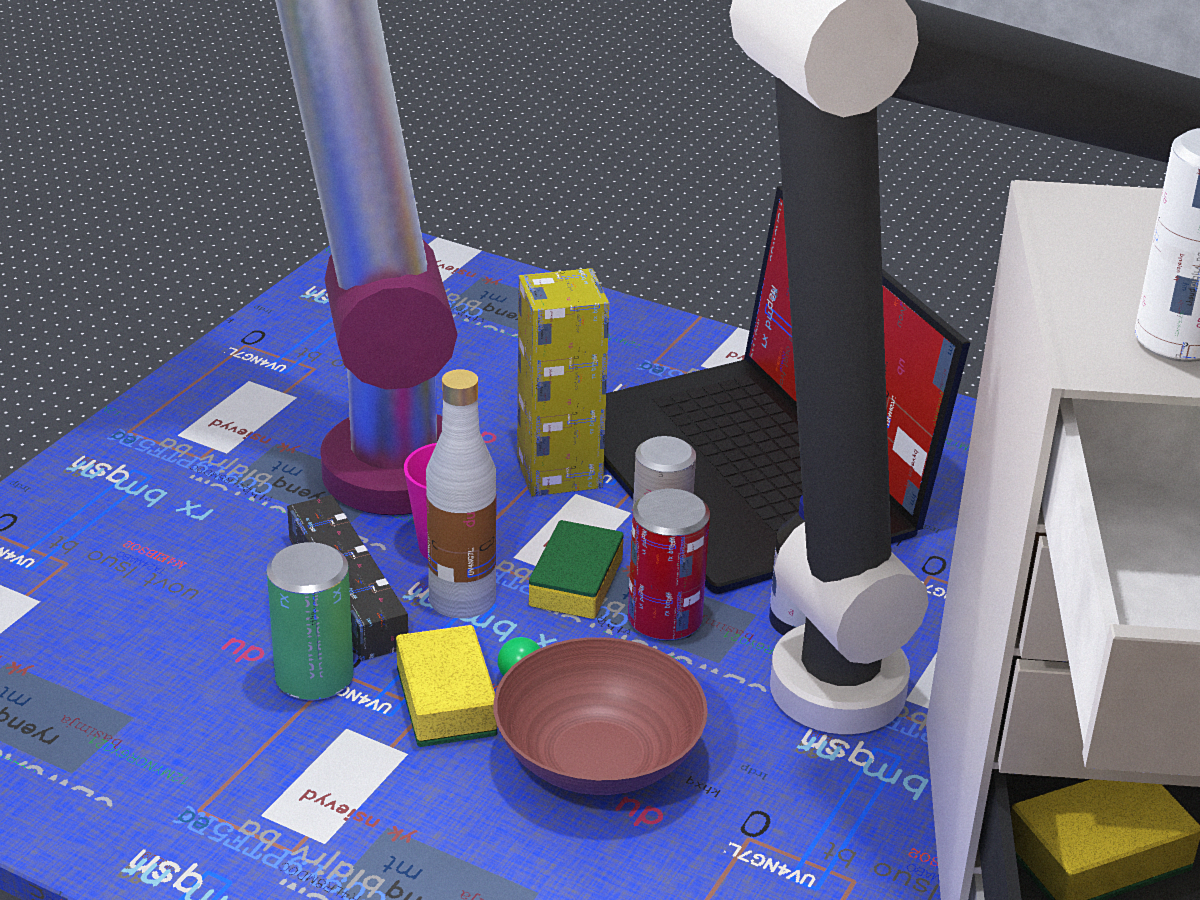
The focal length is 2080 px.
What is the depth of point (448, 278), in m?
2.32
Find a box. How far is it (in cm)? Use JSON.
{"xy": [366, 577], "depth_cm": 181.2}
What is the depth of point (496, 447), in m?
2.05
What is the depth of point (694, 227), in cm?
397.2
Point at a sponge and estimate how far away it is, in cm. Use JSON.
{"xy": [446, 685], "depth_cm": 170.0}
